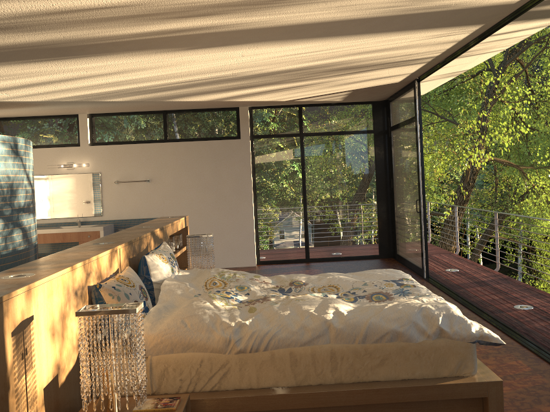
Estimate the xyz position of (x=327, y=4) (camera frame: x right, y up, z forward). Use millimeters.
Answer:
(279, 1055, 2950)

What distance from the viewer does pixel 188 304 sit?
3286 millimetres

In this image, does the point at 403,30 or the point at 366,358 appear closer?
the point at 366,358

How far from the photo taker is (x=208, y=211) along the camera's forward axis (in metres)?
8.86

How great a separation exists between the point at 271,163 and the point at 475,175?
5.40 meters

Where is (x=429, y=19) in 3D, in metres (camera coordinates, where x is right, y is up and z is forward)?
(1.04, 1.26, 3.78)

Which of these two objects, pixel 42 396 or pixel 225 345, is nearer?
pixel 42 396

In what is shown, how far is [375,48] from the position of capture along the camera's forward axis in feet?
14.5

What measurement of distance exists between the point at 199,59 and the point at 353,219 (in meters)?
5.74

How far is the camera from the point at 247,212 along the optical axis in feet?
29.1

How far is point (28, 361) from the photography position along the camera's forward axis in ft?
7.52

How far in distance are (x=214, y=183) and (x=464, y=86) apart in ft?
36.5

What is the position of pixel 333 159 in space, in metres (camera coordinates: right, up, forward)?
(0.92, 0.74, 8.94)

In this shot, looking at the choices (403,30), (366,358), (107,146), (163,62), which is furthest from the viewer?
(107,146)

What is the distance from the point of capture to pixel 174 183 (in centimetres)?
884

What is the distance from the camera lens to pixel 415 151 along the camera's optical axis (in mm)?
7188

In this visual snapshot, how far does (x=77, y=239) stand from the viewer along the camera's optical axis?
8331 mm

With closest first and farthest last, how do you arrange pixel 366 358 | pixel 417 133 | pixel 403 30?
pixel 366 358, pixel 403 30, pixel 417 133

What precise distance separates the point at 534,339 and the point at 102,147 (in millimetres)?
6698

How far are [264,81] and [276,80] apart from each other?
145mm

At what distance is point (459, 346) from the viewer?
117 inches

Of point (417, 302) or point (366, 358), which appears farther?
point (417, 302)

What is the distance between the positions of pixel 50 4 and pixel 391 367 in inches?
91.3
